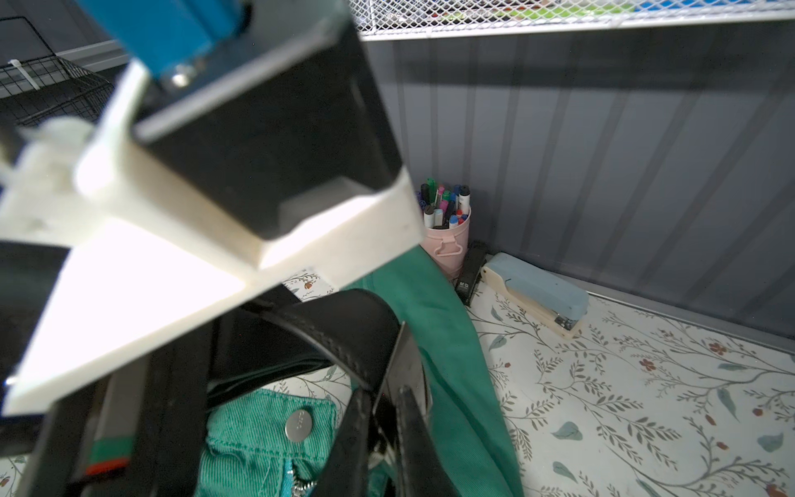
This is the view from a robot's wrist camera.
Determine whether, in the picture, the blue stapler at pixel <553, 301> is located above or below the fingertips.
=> Above.
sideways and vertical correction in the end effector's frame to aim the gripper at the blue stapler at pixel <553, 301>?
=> 9.0 in to the right / 5.9 in down.
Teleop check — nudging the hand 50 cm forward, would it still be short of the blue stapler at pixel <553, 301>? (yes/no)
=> No.
